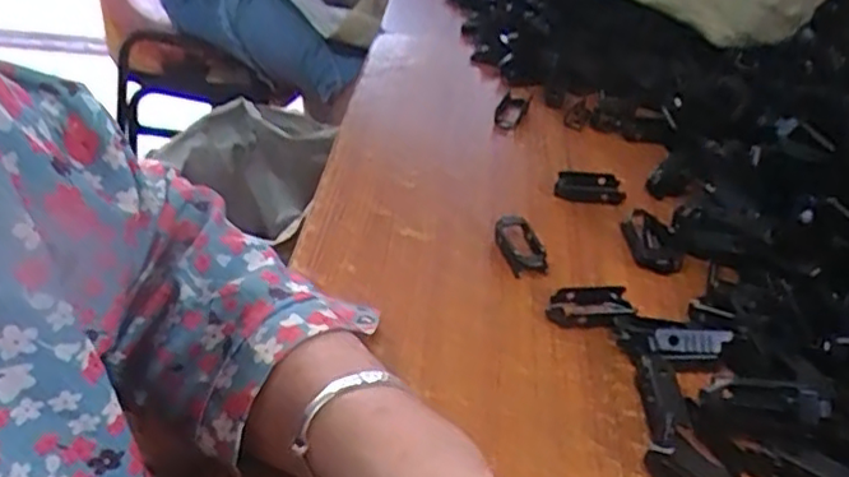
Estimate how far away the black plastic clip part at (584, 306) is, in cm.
41.8
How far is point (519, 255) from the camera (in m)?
0.451
